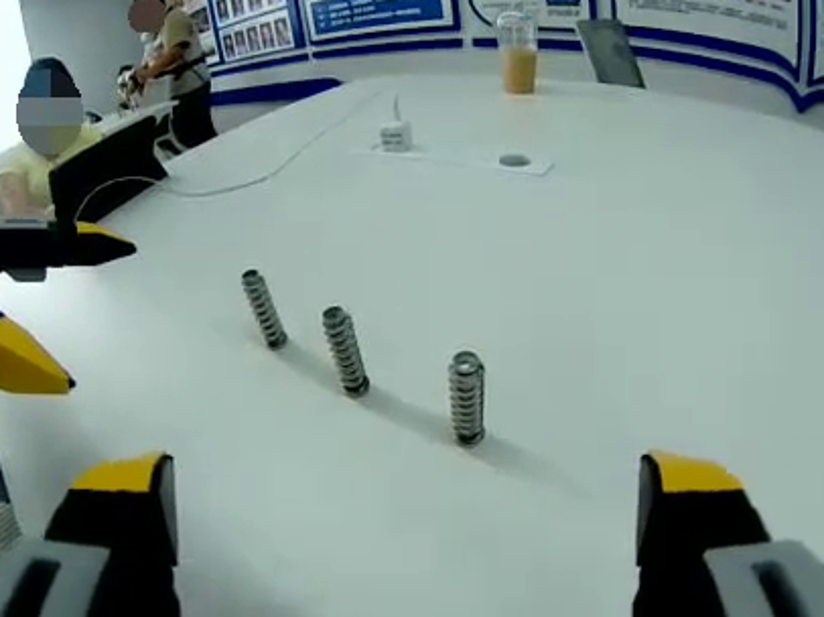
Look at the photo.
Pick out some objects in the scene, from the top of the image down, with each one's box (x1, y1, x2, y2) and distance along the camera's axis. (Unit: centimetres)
- plastic drink cup: [497, 12, 538, 95]; 75.1 cm
- gray mesh chair: [576, 18, 645, 89]; 102.5 cm
- black laptop: [49, 116, 166, 221]; 57.5 cm
- white power adapter: [380, 120, 414, 152]; 55.7 cm
- metal spring: [242, 270, 288, 349]; 25.5 cm
- metal spring: [323, 306, 369, 398]; 21.3 cm
- metal spring: [449, 351, 485, 447]; 17.3 cm

